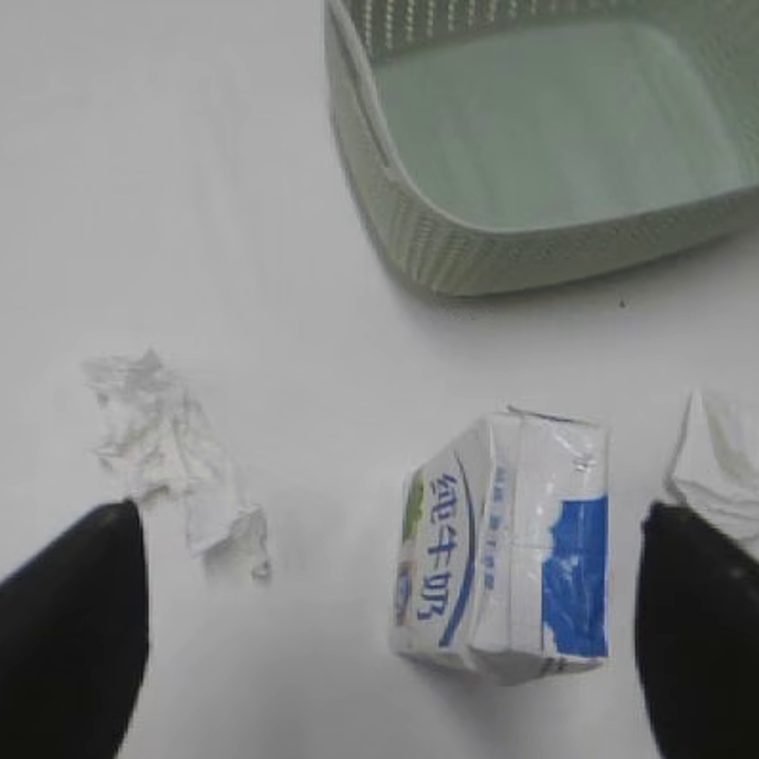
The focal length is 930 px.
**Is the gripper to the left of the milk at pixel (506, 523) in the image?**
Yes

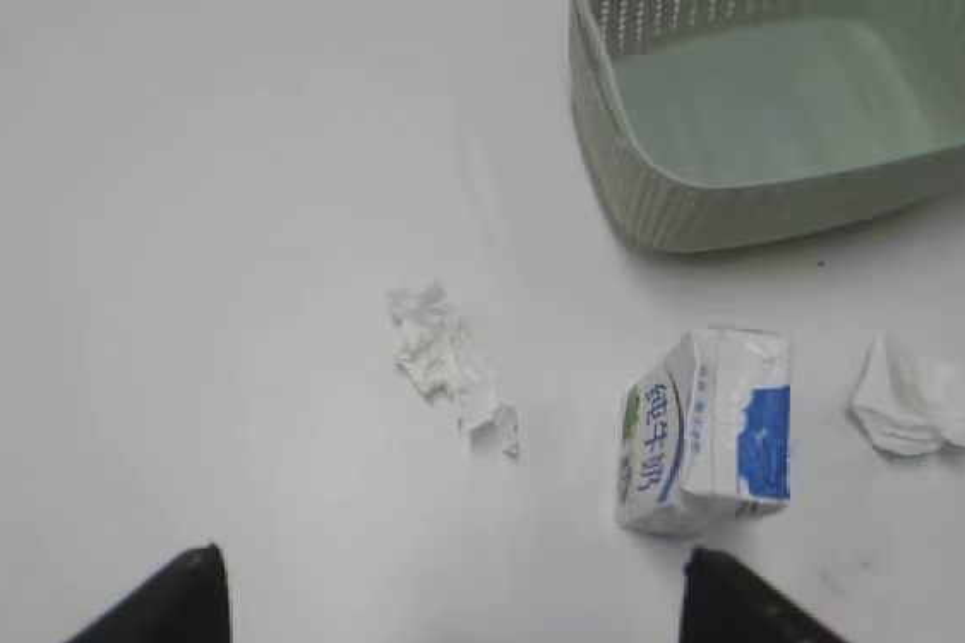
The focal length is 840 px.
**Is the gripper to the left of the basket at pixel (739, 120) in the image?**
Yes

